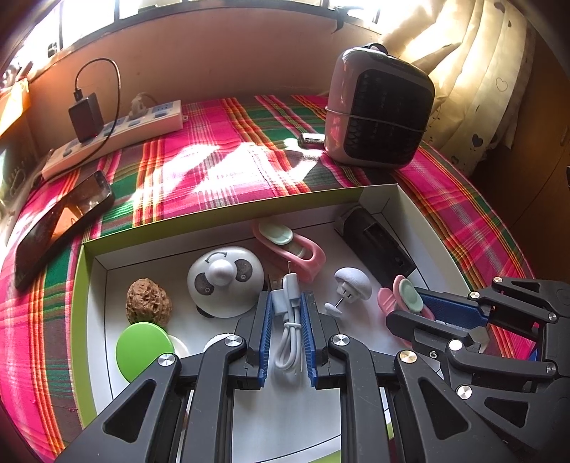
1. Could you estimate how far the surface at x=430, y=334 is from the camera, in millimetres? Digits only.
92
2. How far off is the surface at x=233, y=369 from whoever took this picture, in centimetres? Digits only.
6.7
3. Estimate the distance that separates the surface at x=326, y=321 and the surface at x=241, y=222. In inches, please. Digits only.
3.2
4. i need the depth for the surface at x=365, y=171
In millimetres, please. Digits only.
226
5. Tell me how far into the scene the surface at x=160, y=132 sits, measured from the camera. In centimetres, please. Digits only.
23.8
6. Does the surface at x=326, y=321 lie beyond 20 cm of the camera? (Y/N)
N.
